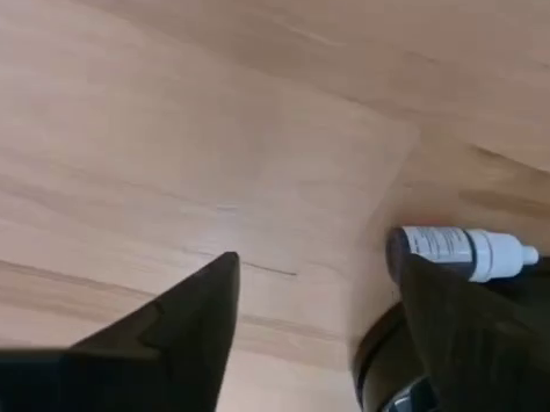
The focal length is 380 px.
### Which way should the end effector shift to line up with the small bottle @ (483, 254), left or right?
Right.

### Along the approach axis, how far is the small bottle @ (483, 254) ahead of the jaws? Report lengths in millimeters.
Approx. 7 mm.

